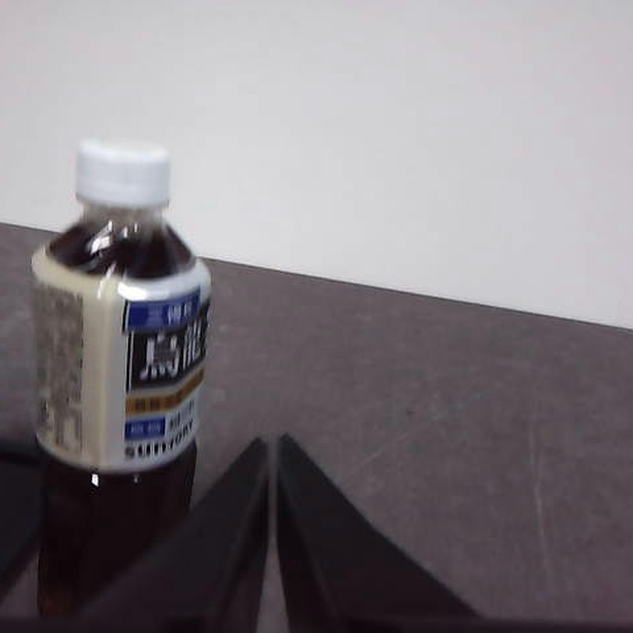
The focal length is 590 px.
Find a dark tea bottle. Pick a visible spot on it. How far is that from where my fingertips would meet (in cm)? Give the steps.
Where the fingertips would meet: at (273, 457), depth ≈ 12.3 cm
Dark tea bottle: at (121, 286), depth ≈ 18.7 cm
Forward = object depth - fingertip depth = 18.7 - 12.3 = 6.4 cm
Right of the fingertips ≈ -4.7 cm
Down from the fingertips ≈ -3.8 cm
Straight-line distance = sqrt(forward^2 + right^2 + down^2) = sqrt(6.4^2 + (-4.7)^2 + (-3.8)^2) = 8.8 cm
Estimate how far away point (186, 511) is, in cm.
24.4
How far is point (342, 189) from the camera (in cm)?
68.3
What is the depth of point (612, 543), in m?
0.357
